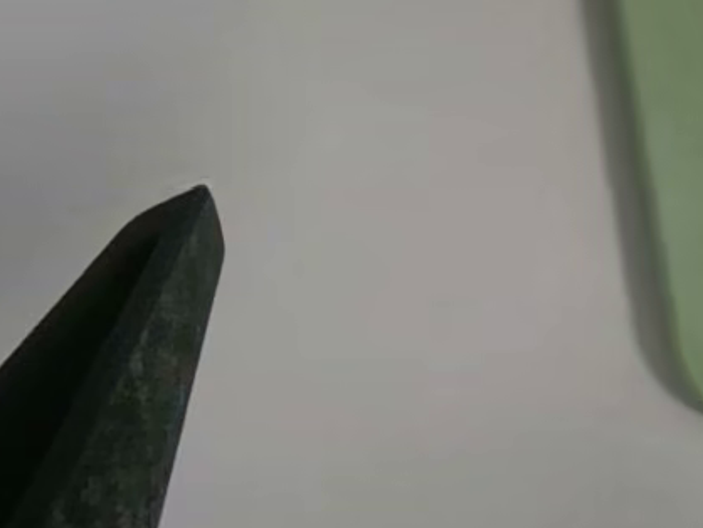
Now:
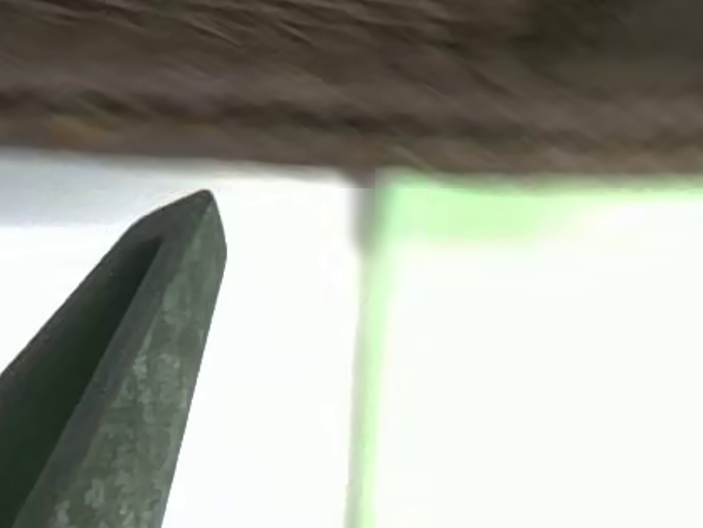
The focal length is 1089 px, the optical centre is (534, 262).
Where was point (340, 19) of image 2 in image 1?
out of view
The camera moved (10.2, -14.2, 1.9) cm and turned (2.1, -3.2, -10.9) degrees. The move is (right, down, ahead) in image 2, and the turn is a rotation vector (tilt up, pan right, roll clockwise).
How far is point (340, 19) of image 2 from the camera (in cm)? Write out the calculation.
Match in image 1: out of view, so can't triangulate
Depth ≈ 29.7 cm
